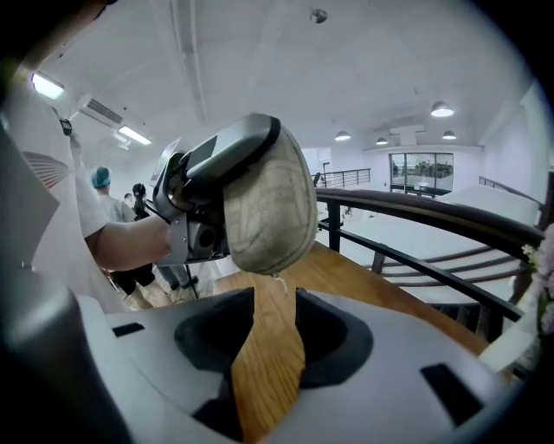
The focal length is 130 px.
The camera is separated from the spot at (373, 264) by 186.7 cm.
The distance from the camera to the case located at (272, 204) comes out to 9.0 cm.
The spot at (181, 247) and the case located at (272, 204) sit about 11.3 cm from each other.
The spot at (233, 277) lies at roughly 58.9 cm from the camera.
Measured from the camera, the spot at (208, 111) is 265.8 cm away.
